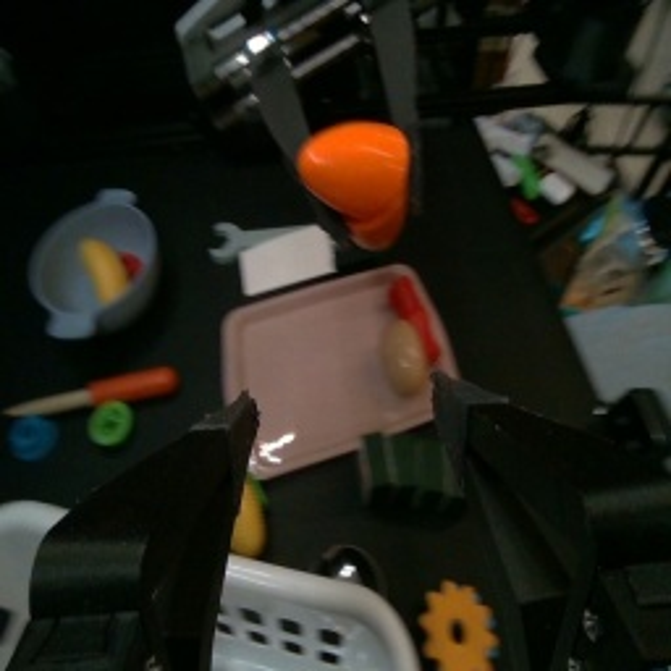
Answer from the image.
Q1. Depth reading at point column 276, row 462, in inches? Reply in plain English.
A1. From the look of it, point column 276, row 462 is 14.8 in from the camera.

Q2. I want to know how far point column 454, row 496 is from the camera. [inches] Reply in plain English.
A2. From the look of it, point column 454, row 496 is 13.1 in from the camera.

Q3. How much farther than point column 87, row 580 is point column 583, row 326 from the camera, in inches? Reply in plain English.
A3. Point column 583, row 326 is farther from the camera than point column 87, row 580 by 15.3 in.

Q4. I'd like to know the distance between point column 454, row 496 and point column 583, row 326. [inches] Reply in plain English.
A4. The distance from point column 454, row 496 to point column 583, row 326 is 9.7 in.

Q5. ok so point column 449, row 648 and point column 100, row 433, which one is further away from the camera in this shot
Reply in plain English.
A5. Depth comparison of point column 449, row 648 and point column 100, row 433: the farther is point column 100, row 433.

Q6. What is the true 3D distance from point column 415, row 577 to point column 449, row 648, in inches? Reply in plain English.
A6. The estimated distance from point column 449, row 648 to point column 415, row 577 is 1.9 in.

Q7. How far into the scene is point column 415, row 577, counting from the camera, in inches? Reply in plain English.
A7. The distance from the camera to point column 415, row 577 comes out to 13.2 in.

